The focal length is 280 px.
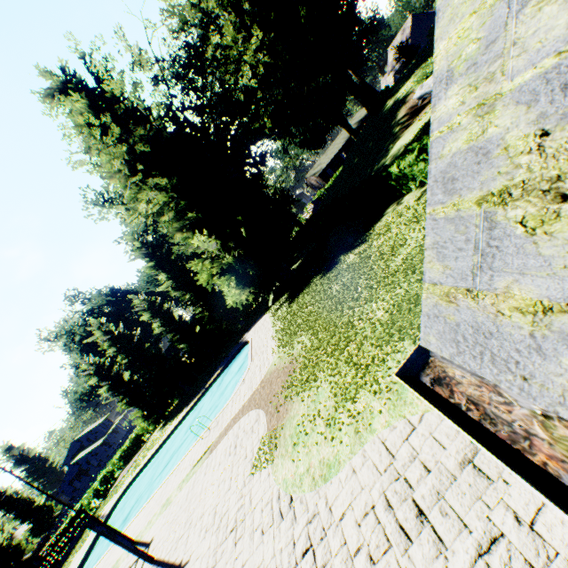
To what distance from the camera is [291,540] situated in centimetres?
595

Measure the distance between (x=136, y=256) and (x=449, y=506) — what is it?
35.1 meters

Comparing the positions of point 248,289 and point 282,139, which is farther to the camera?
point 282,139

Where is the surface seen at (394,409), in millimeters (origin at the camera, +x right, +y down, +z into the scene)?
(2347, 2667, 6031)

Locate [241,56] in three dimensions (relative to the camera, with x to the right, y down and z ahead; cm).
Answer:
(-573, -3096, 3862)

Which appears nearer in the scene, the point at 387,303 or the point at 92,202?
the point at 387,303

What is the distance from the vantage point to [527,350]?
0.82 m

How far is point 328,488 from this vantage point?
6.05 meters

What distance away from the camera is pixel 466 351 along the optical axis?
3.44ft

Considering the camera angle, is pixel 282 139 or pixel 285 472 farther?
pixel 282 139

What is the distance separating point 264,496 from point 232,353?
20278mm

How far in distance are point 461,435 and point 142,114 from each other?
27167 millimetres

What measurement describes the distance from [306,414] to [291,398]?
5.23 ft

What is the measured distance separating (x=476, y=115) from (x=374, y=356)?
7.50m

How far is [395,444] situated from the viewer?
5.43 m

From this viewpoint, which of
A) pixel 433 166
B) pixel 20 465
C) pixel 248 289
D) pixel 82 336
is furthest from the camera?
pixel 20 465

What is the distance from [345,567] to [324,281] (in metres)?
13.3

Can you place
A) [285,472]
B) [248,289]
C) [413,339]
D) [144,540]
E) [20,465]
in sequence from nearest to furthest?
[413,339] → [285,472] → [144,540] → [248,289] → [20,465]

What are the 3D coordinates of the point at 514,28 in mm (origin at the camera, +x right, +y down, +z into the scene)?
(693, -768, 854)

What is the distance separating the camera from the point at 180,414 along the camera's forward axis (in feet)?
92.9

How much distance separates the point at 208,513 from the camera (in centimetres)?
977

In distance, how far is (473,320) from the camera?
1.01 metres

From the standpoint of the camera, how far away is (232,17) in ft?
104
